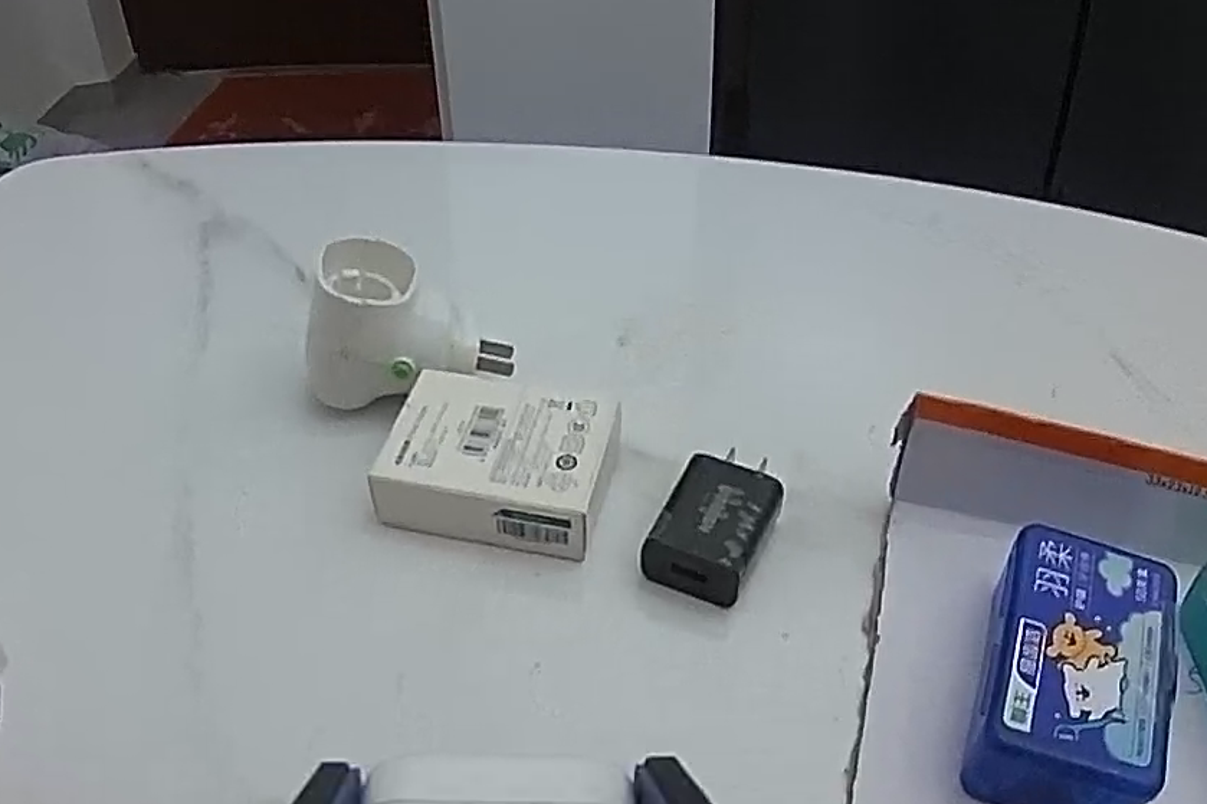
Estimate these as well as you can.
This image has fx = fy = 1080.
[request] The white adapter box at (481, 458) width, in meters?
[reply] I'd say 0.078 meters.
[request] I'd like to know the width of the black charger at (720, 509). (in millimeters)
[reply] 34 millimeters, roughly.
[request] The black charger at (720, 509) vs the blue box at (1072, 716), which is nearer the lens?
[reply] The nearer one is the blue box.
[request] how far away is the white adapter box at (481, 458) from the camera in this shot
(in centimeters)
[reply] It's about 36.4 centimeters away.
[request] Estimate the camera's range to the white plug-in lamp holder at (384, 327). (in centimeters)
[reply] The white plug-in lamp holder at (384, 327) sits about 38.5 centimeters away.
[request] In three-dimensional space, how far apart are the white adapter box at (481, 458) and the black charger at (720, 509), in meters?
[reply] Best guess: 0.082 meters.
